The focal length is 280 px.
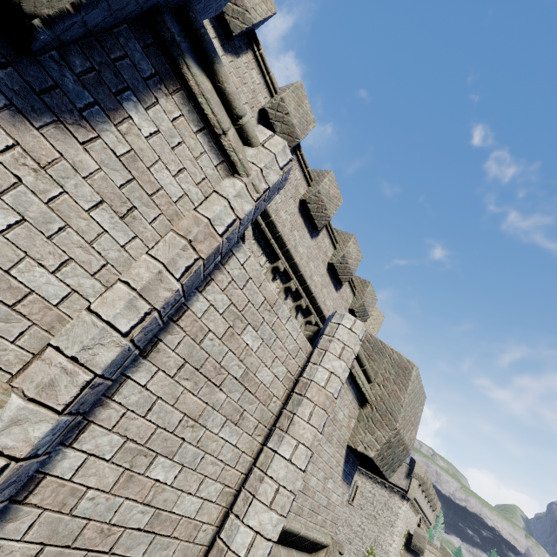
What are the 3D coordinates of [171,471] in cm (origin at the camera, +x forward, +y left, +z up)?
(267, 102, -185)

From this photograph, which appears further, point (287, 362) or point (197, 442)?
point (287, 362)

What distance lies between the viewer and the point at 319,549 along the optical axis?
166 inches

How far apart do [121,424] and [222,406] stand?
1.06 meters

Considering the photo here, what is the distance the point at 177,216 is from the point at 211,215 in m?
0.25

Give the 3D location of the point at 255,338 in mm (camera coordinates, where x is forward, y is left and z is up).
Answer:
(3379, 280, -723)

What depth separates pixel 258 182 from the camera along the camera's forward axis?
8.14 ft

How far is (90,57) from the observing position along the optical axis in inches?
61.6

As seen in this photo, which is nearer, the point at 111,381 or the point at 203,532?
the point at 111,381

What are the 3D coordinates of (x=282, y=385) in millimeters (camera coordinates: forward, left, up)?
(3857, -54, -1477)

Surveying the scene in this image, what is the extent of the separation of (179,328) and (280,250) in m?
6.96

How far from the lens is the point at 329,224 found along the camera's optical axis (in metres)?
11.4

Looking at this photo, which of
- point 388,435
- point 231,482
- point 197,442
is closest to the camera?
point 197,442

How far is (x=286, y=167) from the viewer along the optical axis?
272 centimetres

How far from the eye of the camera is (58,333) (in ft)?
5.10

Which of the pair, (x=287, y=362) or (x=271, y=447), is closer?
(x=271, y=447)

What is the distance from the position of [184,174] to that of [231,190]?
1.27ft

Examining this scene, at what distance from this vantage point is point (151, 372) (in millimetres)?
2443

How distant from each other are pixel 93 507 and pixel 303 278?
8.57 meters

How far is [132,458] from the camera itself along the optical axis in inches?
93.7

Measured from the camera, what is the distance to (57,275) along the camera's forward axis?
1.53 meters

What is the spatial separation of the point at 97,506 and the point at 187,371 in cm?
117

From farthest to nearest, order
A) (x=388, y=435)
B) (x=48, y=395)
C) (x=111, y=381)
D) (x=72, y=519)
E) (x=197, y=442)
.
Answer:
(x=388, y=435), (x=197, y=442), (x=72, y=519), (x=111, y=381), (x=48, y=395)
